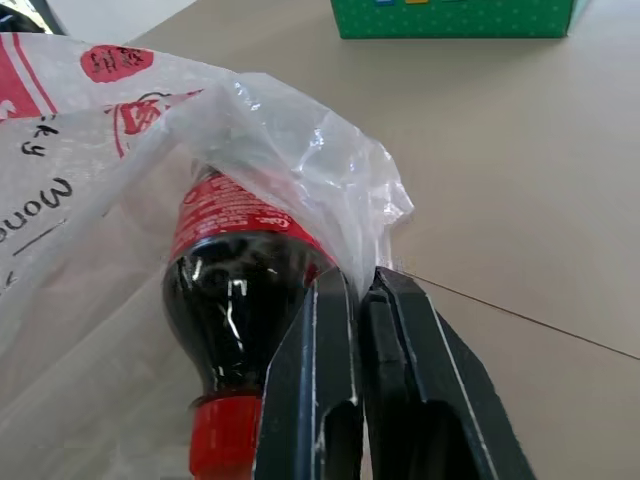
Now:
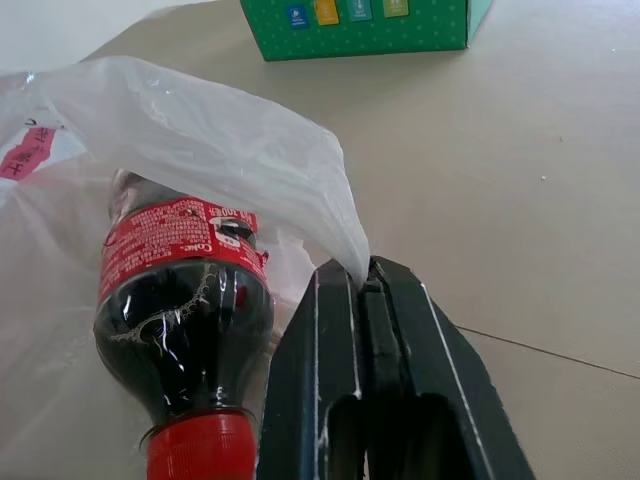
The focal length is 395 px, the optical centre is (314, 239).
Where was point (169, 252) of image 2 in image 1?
moved
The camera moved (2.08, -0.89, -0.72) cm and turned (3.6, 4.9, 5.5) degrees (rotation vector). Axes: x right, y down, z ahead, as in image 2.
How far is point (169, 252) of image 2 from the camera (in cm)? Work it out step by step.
Same point in image 1: it moved, so can't triangulate
Depth by eye: about 11.7 cm
